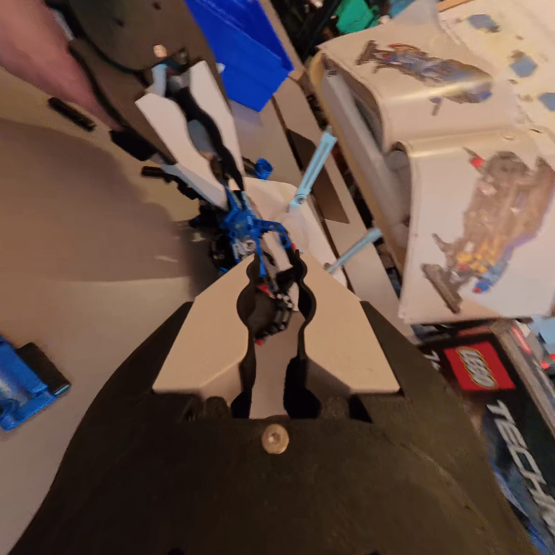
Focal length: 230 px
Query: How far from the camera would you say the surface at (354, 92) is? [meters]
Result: 0.238
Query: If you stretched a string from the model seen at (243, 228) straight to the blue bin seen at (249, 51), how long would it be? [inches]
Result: 14.5
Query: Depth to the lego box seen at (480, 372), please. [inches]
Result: 6.5
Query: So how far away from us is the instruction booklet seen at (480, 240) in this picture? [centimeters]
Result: 17.6
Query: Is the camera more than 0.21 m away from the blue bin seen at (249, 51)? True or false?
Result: true
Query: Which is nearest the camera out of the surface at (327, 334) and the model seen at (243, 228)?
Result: surface at (327, 334)
